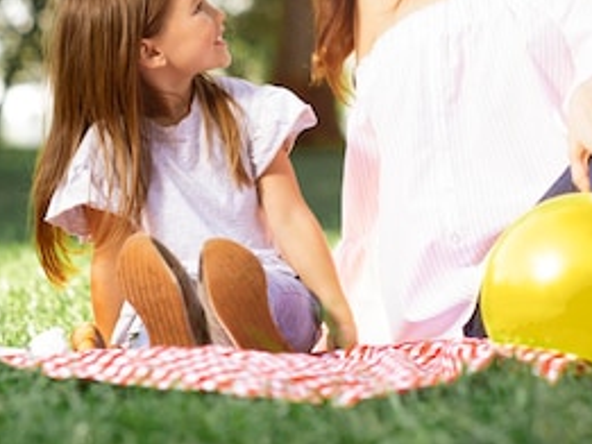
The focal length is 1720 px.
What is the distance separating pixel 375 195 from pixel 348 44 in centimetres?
54

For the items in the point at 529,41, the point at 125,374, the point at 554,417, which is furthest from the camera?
the point at 529,41

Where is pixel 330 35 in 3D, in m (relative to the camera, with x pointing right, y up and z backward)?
(0.11, 0.60, -5.52)

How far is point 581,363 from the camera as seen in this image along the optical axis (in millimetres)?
4029

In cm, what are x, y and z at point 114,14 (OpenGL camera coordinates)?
(-54, 62, -511)

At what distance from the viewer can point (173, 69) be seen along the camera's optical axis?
17.1 ft

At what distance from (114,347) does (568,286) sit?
141 cm

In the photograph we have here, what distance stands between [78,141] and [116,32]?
1.15ft

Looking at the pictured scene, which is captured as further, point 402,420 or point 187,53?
point 187,53

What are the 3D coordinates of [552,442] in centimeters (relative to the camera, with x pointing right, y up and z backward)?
(45, -39, -308)

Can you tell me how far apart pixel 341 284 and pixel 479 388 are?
1.55 m

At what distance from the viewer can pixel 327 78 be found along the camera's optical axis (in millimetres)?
5697

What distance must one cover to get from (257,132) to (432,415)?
6.53 ft

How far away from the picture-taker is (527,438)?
10.3ft

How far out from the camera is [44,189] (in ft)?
17.2

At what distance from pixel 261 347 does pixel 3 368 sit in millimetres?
775

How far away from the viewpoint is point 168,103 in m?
5.27

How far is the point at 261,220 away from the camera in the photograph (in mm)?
5274

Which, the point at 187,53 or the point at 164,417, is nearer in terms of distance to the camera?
the point at 164,417

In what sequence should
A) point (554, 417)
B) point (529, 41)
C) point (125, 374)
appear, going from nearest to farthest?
point (554, 417)
point (125, 374)
point (529, 41)

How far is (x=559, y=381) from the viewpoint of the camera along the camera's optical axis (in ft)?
12.4

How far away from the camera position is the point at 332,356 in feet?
15.2
